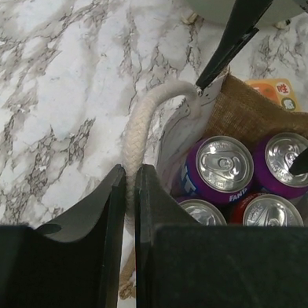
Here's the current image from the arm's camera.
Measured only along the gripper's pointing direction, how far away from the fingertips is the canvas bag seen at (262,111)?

116 millimeters from the fingertips.

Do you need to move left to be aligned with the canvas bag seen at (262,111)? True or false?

False

